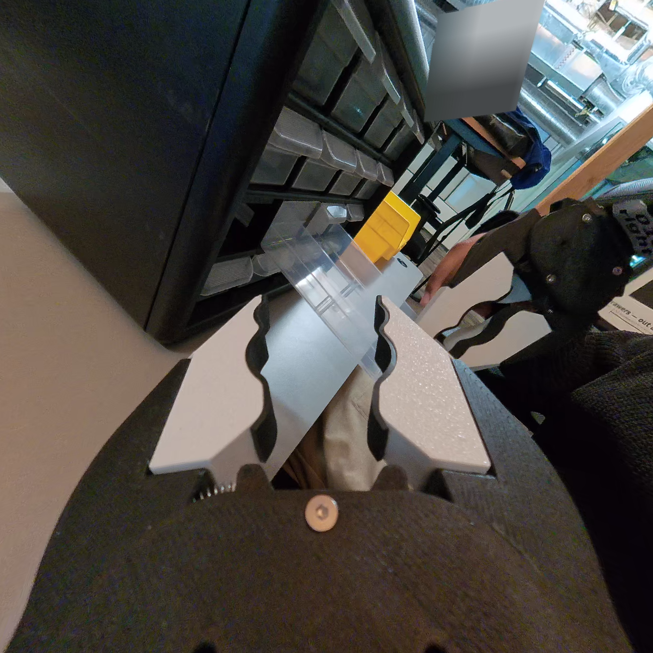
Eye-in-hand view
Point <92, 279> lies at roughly 7.3 in from the camera.
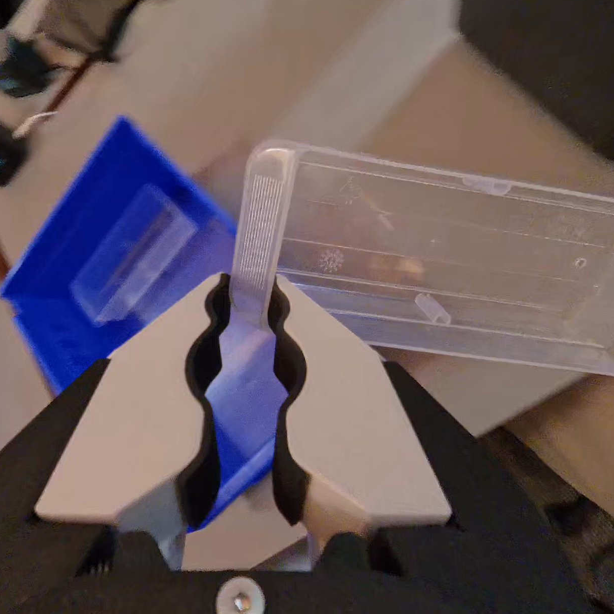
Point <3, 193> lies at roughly 20.1 in from the camera.
